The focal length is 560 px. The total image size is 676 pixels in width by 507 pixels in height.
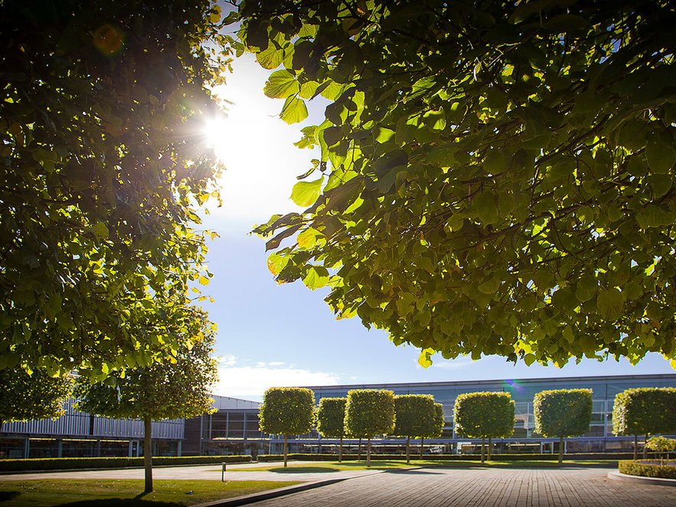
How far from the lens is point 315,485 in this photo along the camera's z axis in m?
22.0

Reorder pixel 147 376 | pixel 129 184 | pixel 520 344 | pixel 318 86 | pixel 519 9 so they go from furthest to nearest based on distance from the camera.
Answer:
pixel 147 376 > pixel 520 344 > pixel 129 184 > pixel 318 86 > pixel 519 9

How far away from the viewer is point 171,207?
7.77 meters

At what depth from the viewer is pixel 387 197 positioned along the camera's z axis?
3711mm

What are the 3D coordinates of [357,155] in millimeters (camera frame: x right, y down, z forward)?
(117, -599, 3382)

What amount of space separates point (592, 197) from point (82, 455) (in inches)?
2004

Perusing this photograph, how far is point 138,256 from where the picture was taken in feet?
24.7

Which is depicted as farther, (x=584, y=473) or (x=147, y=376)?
(x=584, y=473)

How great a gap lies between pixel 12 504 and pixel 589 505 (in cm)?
1554

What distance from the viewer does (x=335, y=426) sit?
156 ft

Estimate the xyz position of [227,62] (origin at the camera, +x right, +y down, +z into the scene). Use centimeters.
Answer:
(-171, -297, 865)

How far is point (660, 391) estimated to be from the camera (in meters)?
38.6

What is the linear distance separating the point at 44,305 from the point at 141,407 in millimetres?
14528

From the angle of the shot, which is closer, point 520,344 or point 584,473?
point 520,344

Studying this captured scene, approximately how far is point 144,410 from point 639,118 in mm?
19867

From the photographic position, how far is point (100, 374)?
8.67 meters

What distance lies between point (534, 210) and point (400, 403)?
45410 millimetres

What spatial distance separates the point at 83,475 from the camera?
27.4 meters

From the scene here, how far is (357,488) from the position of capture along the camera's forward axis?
2111 centimetres

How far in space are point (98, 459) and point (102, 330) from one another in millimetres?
32784

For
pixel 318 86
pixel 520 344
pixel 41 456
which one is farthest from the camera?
pixel 41 456

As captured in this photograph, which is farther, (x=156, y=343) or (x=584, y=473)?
(x=584, y=473)

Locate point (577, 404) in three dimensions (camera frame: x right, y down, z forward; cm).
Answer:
(1957, 1235, 4525)
